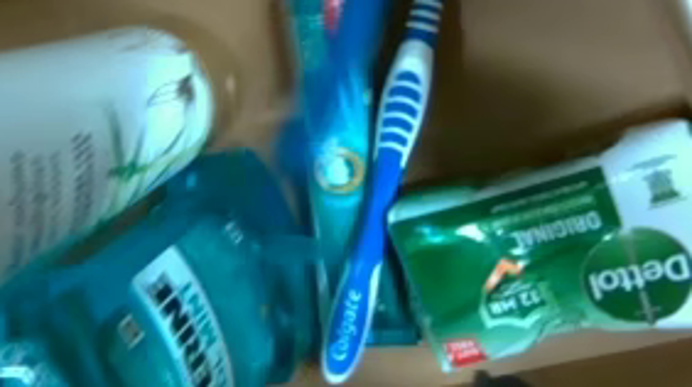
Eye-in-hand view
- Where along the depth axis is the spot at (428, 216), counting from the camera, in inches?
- About 9.3 inches.
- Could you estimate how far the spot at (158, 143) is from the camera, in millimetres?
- Approximately 210 millimetres.
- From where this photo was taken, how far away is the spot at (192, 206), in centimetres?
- It's roughly 22.7 centimetres from the lens.
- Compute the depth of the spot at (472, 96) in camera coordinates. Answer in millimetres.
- I'd say 248 millimetres.
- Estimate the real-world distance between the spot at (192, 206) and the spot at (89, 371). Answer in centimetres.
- It's about 7.4 centimetres.
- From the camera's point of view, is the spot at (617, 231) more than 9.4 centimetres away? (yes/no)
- yes
